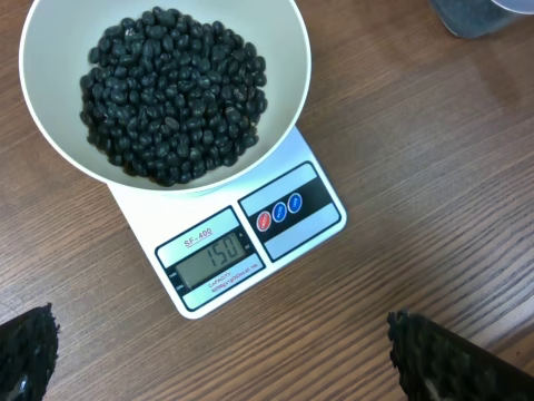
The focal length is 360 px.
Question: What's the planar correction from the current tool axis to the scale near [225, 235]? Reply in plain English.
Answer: To line the gripper up with the scale near [225, 235] in its own frame, it should move 0.2 inches to the left and 2.9 inches down.

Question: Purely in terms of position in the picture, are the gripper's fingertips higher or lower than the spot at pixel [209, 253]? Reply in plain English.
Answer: The gripper's fingertips are lower in the picture.

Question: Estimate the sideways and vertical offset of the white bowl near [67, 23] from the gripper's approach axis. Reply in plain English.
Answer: To center the white bowl near [67, 23] on the tool axis, the gripper moves 4.2 inches to the left and 2.9 inches up.

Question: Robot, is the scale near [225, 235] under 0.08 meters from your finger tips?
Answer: No.

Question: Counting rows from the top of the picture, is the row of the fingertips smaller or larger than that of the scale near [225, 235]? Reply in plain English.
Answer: The row number is larger for the fingertips.

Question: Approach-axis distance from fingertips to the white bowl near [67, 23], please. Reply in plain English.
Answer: The fingertips would draw even with the white bowl near [67, 23] after a forward move of 7.3 inches.

